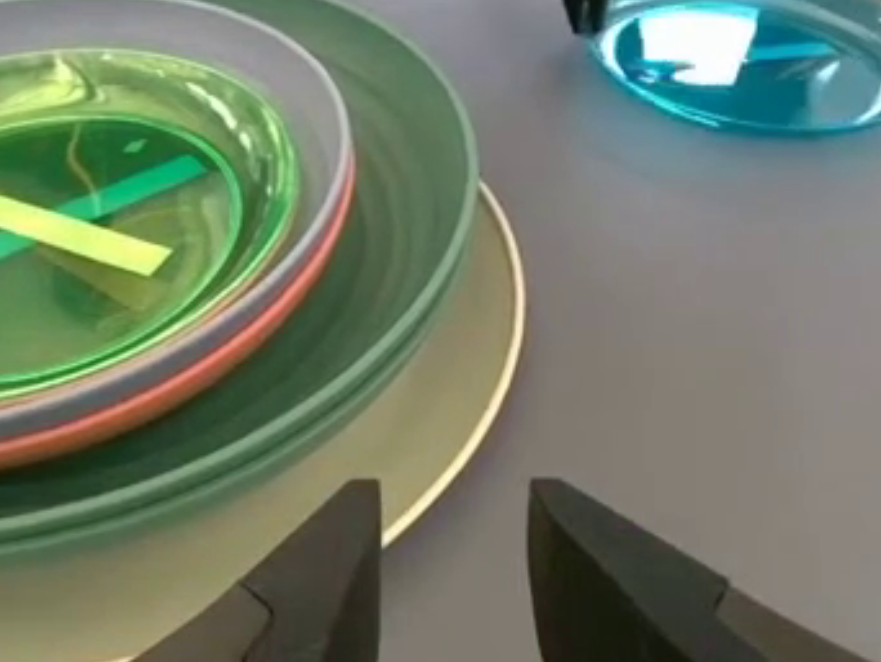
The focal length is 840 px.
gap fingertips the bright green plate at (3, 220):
187 mm.
